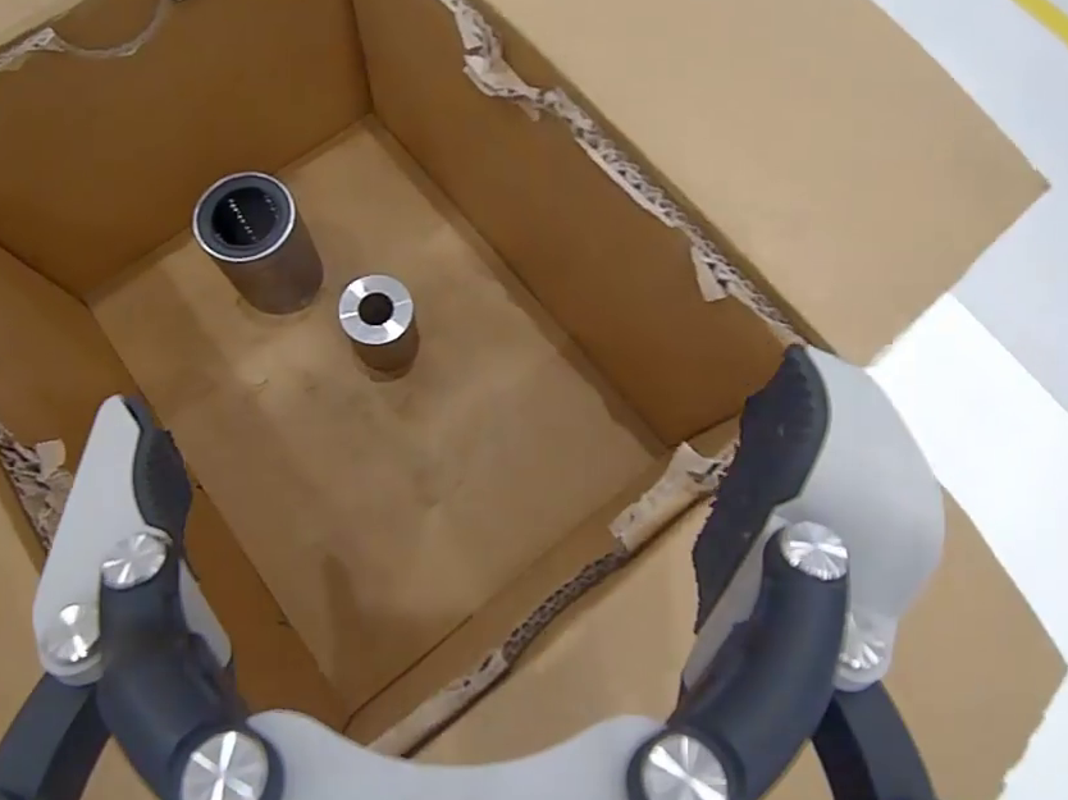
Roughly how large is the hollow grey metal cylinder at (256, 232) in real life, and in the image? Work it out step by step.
Real size ≈ 7.9 cm
Opposite edges: (215, 183), (313, 298)
Size in the image = √((313 − 215)² + (298 − 183)²) = 151 px
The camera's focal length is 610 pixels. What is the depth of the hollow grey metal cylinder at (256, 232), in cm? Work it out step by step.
Distance from the camera = focal length × real size ÷ size in the image = 610 × 7.9 ÷ 151 = 31.9 cm
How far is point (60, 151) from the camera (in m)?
0.281
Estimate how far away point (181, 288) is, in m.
0.365
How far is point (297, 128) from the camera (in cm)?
37.3
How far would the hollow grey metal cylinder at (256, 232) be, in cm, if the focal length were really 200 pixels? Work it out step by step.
Distance from the camera = focal length × real size ÷ size in the image = 200 × 7.9 ÷ 151 = 10.5 cm
